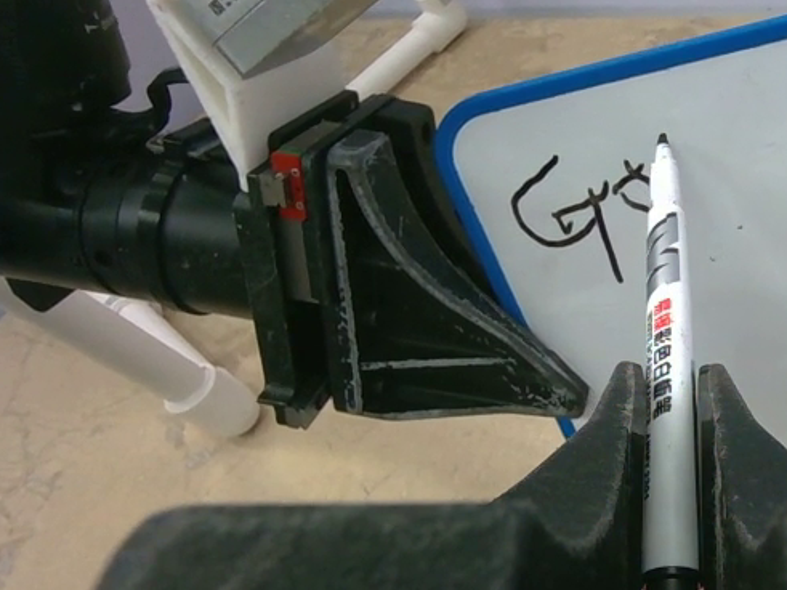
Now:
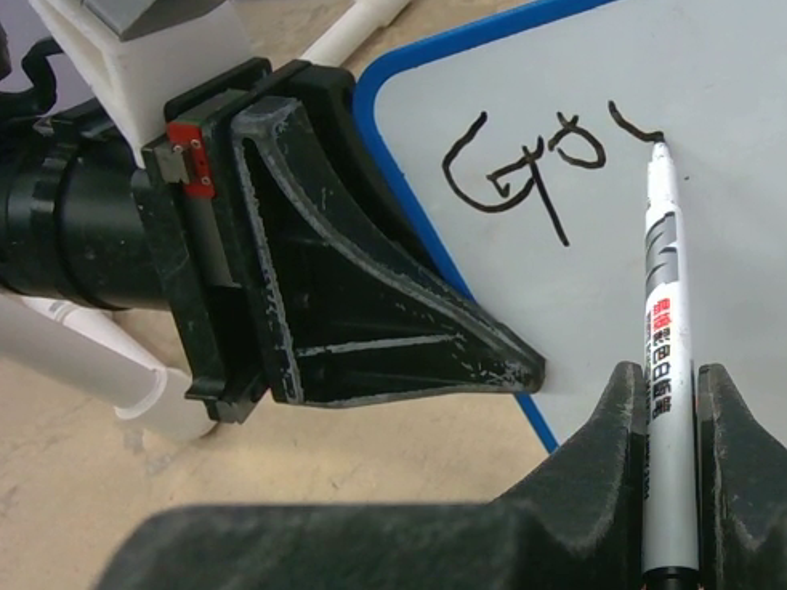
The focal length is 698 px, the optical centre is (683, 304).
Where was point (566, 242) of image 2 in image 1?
[620, 279]
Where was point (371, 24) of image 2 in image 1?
[425, 50]
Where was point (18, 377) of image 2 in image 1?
[68, 365]
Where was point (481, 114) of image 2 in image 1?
[553, 157]
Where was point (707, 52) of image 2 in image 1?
[769, 112]
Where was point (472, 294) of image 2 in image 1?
[526, 322]
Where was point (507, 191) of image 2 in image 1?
[569, 228]
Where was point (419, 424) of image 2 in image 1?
[452, 436]
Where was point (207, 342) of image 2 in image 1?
[282, 351]
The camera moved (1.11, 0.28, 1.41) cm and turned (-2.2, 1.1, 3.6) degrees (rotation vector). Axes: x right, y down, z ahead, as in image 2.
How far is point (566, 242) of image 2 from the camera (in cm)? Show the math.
Same point in image 1: (620, 279)
Lens distortion: small
Without the rotation = (620, 279) rotated by (2.2, -1.1, -3.6) degrees = (604, 257)
Shift in x = 604 − 566 = 38 px
Pixels from centre = 604 − 683 = -79 px
Depth = (focal length × move right − pixels from centre × move ahead) ÷ shift = (698 × 1.11 − (-79) × 1.41) ÷ 38 = (774.78 − (-111.39)) ÷ 38 = 886.17 ÷ 38 = 23.3 cm
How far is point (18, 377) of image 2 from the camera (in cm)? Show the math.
Same point in image 1: (68, 365)
Lens distortion: too large to triangulate
Depth ≈ 51.0 cm
